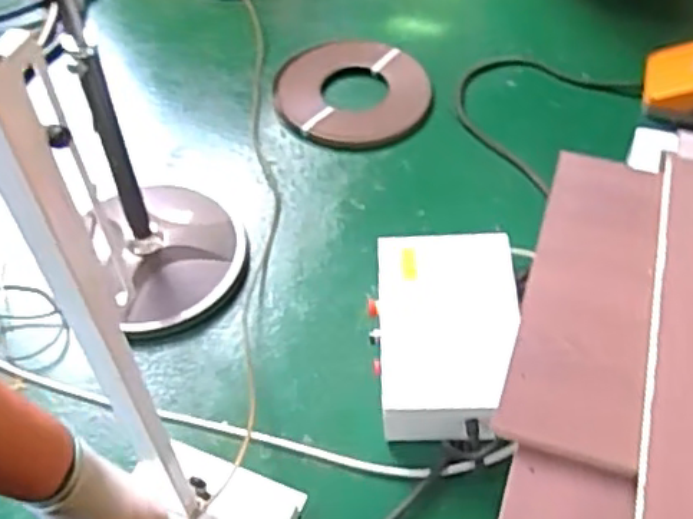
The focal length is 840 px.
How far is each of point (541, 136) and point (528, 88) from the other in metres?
0.167

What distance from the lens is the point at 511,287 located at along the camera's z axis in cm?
177.6

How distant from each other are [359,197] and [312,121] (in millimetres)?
298

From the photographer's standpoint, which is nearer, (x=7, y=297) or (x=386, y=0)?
(x=7, y=297)

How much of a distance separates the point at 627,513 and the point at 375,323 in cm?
75.1

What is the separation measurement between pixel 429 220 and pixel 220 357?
1.954 feet

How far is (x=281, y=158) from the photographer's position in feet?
6.975

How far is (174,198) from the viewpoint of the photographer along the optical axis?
2094mm

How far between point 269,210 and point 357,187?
0.743 feet

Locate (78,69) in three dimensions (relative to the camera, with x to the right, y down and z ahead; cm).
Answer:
(-47.5, -33.7, 146.3)

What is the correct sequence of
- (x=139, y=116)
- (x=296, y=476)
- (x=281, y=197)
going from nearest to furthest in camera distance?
(x=296, y=476) → (x=281, y=197) → (x=139, y=116)

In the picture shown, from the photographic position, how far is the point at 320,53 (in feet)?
7.782

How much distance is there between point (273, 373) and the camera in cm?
173.3

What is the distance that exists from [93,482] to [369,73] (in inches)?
73.99

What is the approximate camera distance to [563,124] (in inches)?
88.17

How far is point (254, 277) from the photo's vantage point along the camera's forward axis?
191.0 cm

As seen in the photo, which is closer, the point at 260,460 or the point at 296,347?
the point at 260,460

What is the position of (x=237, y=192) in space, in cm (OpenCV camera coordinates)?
(-27.4, -16.7, 209.1)

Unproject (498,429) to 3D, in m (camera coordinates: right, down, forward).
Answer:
(0.200, 0.224, 1.113)

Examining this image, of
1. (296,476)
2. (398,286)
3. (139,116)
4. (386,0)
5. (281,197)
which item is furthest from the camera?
(386,0)

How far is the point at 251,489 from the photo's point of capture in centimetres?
154.2

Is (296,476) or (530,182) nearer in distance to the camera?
(296,476)

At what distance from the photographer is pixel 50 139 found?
75.4 cm
